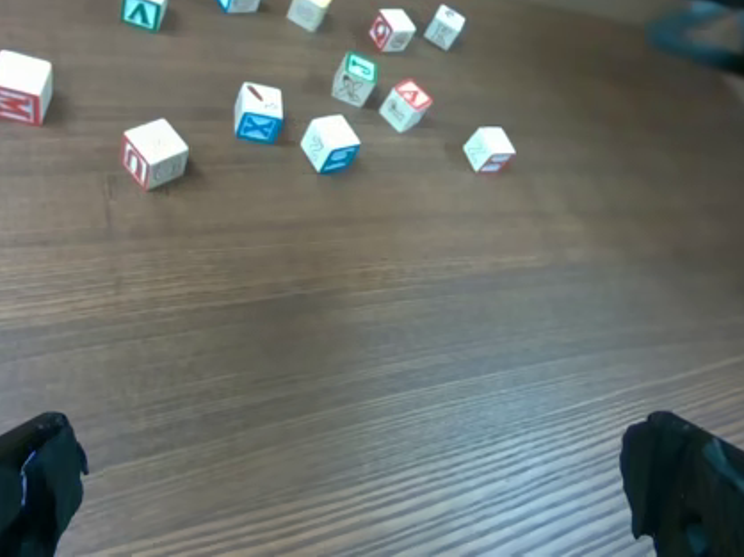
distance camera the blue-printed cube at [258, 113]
422 mm

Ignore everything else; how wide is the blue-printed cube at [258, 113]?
34 mm

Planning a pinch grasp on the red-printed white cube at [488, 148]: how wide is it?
38 mm

